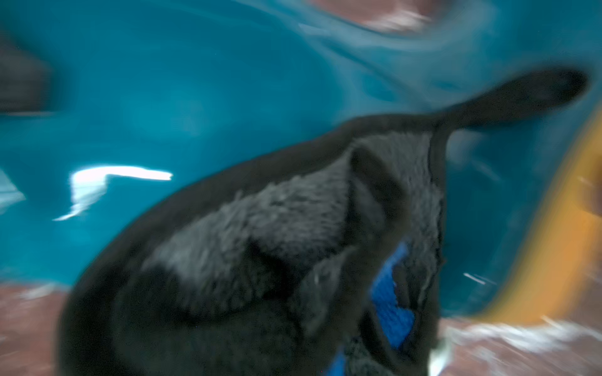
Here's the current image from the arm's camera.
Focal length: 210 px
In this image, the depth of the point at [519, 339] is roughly 6.3 in.
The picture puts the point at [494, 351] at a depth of 6.3 in.
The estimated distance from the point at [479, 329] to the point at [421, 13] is 8.3 in.
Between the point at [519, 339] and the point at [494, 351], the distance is 0.8 in.
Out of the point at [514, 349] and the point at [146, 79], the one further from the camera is the point at [514, 349].
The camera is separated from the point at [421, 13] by 5.0 in.
